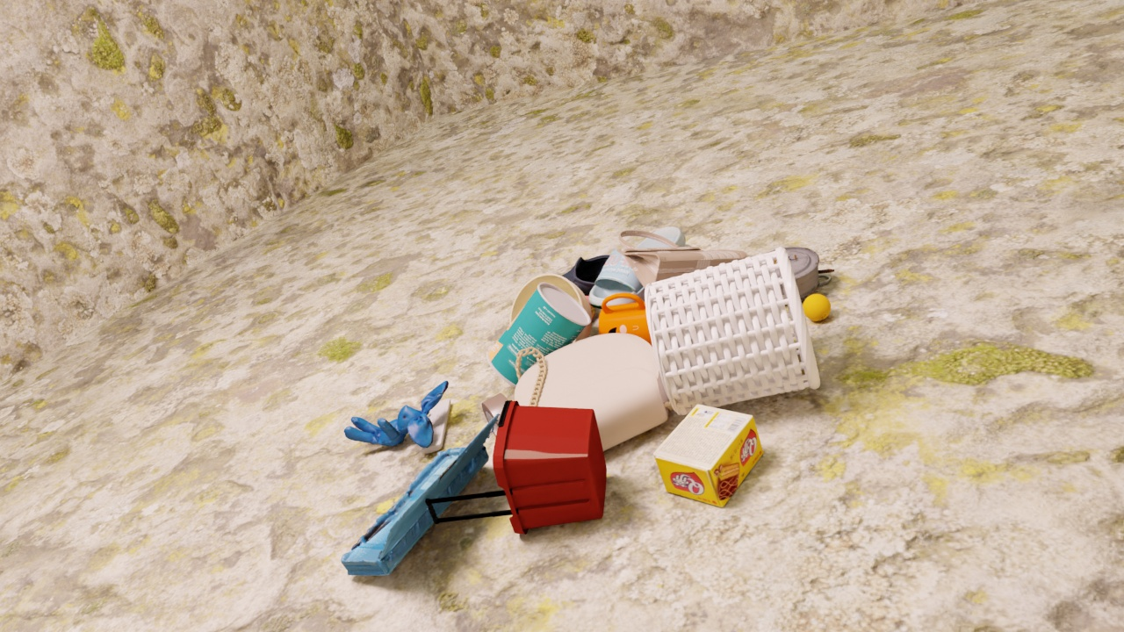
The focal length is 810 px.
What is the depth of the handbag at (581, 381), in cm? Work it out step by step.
Opposite edges: (513, 395), (665, 395)
Actual size across the line of sight ~ 21.6 cm
Size in pixels = 665 - 513 = 152 px
Depth = focal length * actual size / size in pixels = 810 * 21.6 / 152 = 115.1 cm
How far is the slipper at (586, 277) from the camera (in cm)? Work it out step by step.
Opposite edges: (608, 254), (578, 288)
Actual size across the line of sight ~ 8.4 cm
Size in pixels = sqrt((608 - 578)**2 + (288 - 254)**2) = 45 px
Depth = focal length * actual size / size in pixels = 810 * 8.4 / 45 = 151.2 cm
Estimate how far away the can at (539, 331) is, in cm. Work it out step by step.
Opposite edges: (567, 291), (510, 383)
Actual size across the line of sight ~ 16.9 cm
Size in pixels = sqrt((567 - 510)**2 + (383 - 291)**2) = 108 px
Depth = focal length * actual size / size in pixels = 810 * 16.9 / 108 = 126.7 cm
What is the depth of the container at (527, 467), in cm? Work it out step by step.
Opposite edges: (425, 500), (605, 500)
Actual size across the line of sight ~ 22.1 cm
Size in pixels = 605 - 425 = 180 px
Depth = focal length * actual size / size in pixels = 810 * 22.1 / 180 = 99.5 cm
